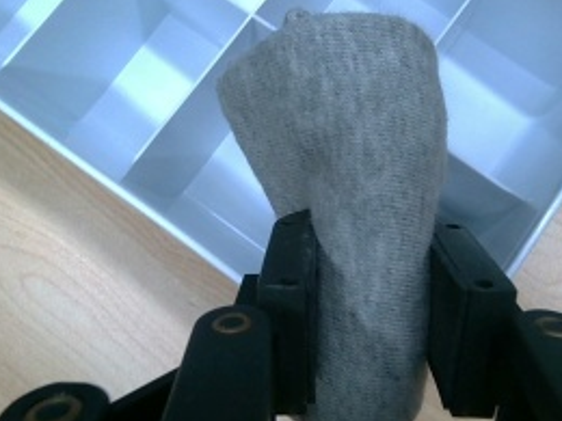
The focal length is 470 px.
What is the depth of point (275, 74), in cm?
8.6
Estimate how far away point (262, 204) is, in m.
0.220
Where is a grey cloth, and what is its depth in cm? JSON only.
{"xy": [333, 96], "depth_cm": 8.3}
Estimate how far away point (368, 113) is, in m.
0.083
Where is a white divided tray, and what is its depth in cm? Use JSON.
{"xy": [98, 55], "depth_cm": 20.7}
